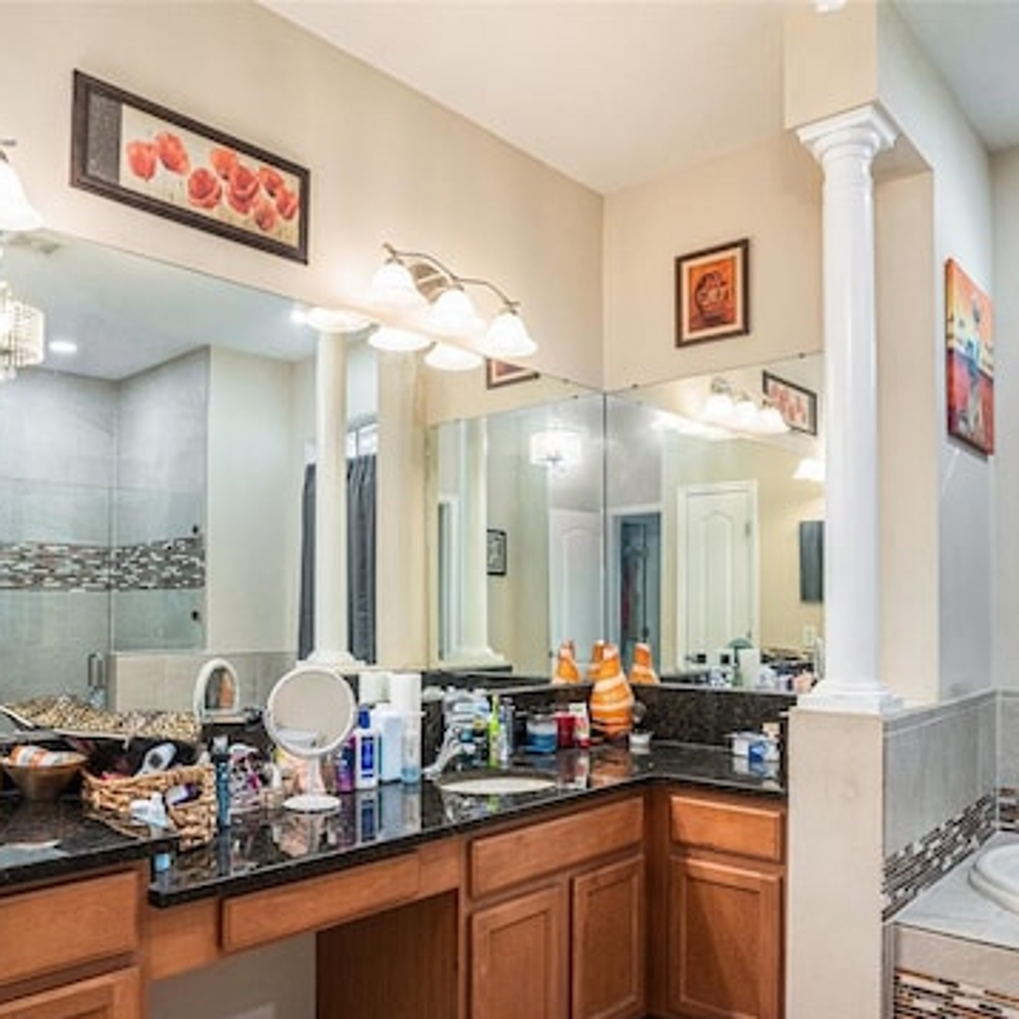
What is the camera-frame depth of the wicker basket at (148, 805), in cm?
187.4
